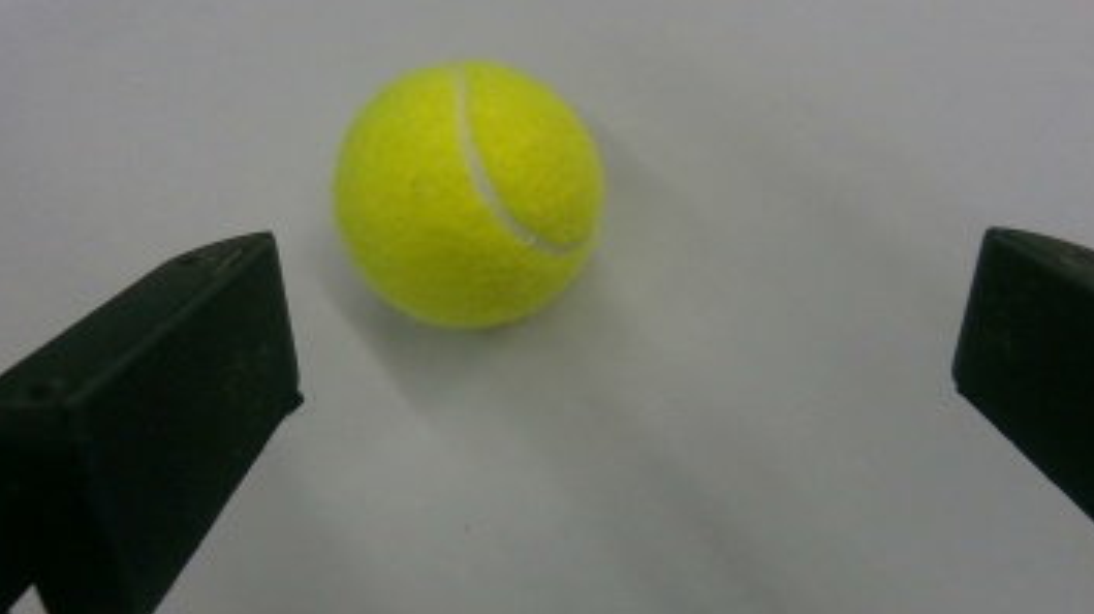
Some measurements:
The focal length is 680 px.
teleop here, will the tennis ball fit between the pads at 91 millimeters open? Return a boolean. True
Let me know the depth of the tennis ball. Somewhere near 143 millimeters.
